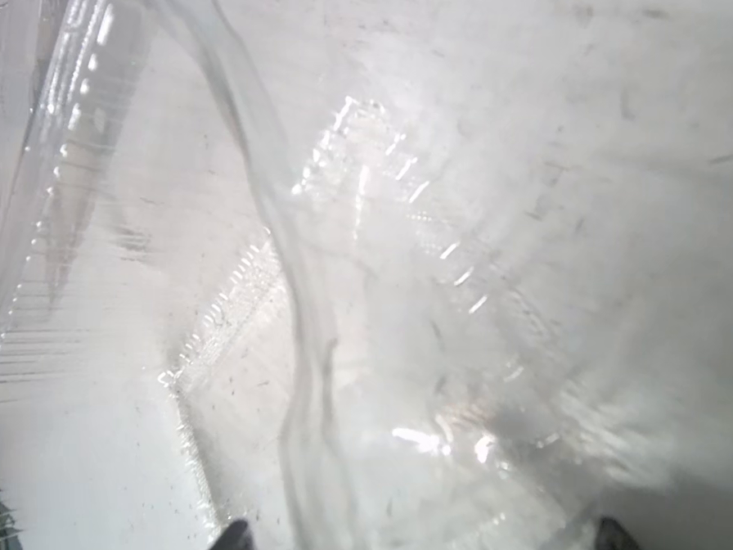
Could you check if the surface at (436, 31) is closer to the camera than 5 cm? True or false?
false
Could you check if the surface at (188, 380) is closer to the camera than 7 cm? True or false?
false
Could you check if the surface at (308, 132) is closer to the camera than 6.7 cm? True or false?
false
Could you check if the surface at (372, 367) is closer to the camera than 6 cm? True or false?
false
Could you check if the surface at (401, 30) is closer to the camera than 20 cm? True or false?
true
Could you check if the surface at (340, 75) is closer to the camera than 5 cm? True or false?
false
